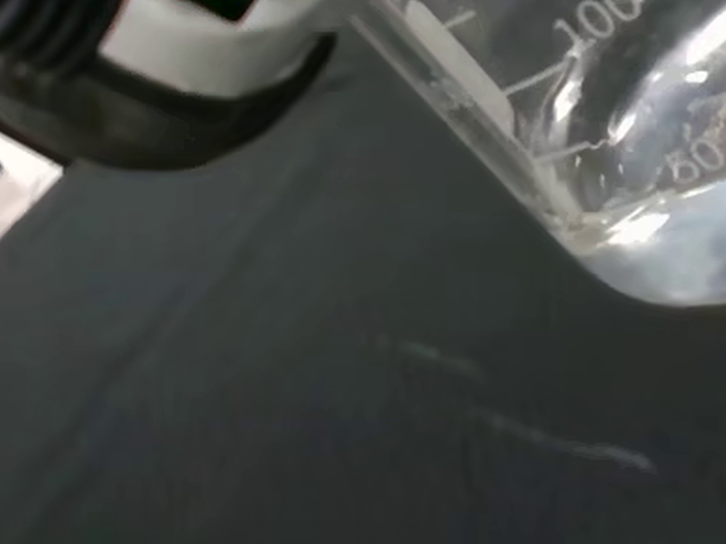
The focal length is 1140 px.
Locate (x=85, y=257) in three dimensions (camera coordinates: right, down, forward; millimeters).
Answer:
(-141, -7, 600)

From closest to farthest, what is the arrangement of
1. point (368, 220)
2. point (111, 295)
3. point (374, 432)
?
point (374, 432) < point (368, 220) < point (111, 295)

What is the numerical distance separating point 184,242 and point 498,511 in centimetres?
28.5

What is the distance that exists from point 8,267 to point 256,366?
0.28m

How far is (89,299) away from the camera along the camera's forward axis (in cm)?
55.6

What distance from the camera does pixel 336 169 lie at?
0.51 m

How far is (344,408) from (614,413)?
0.10 meters

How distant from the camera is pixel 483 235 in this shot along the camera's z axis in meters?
0.40

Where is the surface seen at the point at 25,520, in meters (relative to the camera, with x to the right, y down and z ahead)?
(-0.120, 0.089, 0.428)

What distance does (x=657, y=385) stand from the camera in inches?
11.70

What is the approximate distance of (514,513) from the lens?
0.958 ft

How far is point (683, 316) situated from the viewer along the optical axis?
1.023ft

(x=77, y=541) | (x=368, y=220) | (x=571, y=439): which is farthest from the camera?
(x=368, y=220)

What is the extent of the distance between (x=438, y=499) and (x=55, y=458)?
195mm

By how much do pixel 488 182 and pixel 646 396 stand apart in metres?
0.15

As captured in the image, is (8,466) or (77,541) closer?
(77,541)

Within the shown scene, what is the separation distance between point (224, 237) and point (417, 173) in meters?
0.11

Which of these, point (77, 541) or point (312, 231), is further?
point (312, 231)

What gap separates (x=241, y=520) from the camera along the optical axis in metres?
0.35

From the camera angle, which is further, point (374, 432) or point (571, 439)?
point (374, 432)

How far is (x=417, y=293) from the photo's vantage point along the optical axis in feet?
1.30

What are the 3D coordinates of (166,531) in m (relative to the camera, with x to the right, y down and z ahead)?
(-0.062, 0.082, 0.372)

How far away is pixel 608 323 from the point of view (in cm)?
32.7
